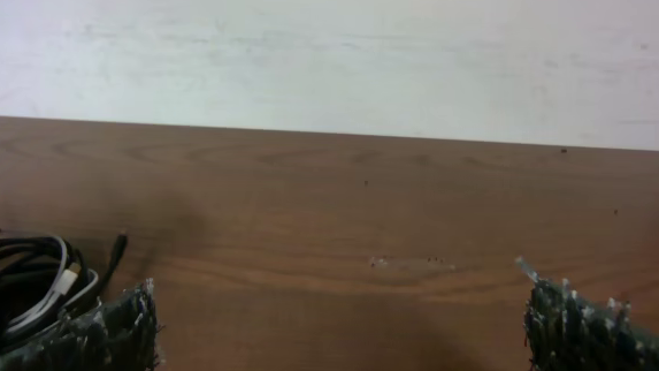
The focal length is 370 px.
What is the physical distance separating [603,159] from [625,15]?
0.20 meters

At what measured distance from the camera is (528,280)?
0.34 meters

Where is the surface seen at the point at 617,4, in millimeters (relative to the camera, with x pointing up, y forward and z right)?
(247, 498, 391)

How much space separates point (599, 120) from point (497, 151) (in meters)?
0.17

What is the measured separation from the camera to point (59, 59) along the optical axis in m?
0.58

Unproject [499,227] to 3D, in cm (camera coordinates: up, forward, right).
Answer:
(-4.6, 41.0, 18.8)

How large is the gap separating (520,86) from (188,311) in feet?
1.77

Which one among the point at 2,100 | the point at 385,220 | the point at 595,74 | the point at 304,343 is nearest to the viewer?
the point at 304,343

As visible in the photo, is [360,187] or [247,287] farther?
[360,187]

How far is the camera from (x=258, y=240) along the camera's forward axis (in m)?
0.38

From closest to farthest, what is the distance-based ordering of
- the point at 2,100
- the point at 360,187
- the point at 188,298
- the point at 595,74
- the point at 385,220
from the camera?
the point at 188,298 → the point at 385,220 → the point at 360,187 → the point at 595,74 → the point at 2,100

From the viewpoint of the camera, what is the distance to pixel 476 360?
0.27 meters

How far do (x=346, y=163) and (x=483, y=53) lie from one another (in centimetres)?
25.7

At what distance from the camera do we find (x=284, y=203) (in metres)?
0.44

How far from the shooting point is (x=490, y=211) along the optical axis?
43.6cm

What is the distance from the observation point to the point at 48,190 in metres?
0.44

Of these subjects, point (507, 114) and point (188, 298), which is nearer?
point (188, 298)

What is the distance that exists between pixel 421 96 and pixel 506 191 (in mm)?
197

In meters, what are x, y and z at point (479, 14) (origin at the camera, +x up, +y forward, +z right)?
(0.238, 0.514, 0.209)

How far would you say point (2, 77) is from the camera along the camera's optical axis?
0.60 meters

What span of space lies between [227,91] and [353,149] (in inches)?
8.67

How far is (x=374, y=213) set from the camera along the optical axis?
424mm

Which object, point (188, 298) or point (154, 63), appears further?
point (154, 63)
